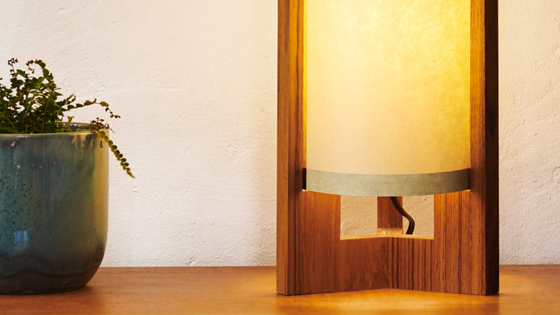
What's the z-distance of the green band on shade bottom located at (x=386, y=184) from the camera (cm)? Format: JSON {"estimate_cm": 104.4}
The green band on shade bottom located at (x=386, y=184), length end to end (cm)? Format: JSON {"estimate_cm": 13.5}
